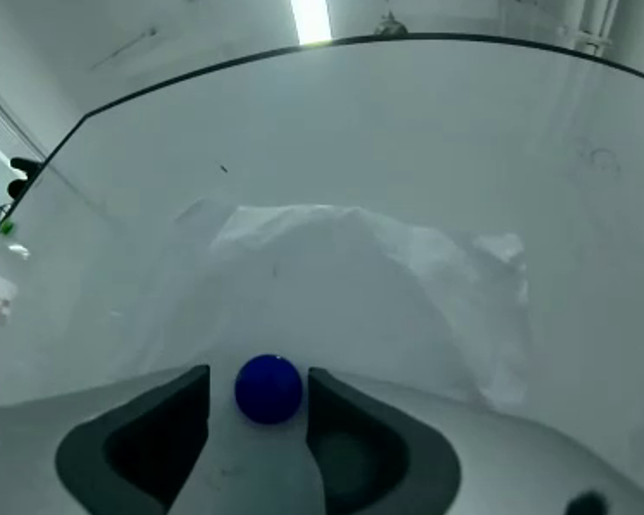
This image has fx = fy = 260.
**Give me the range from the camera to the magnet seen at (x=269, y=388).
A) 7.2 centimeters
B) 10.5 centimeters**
B)

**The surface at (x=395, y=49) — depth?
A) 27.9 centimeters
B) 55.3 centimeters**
A)

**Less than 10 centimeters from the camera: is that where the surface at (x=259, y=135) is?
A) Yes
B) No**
B)

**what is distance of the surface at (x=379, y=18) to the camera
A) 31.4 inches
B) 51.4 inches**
B)

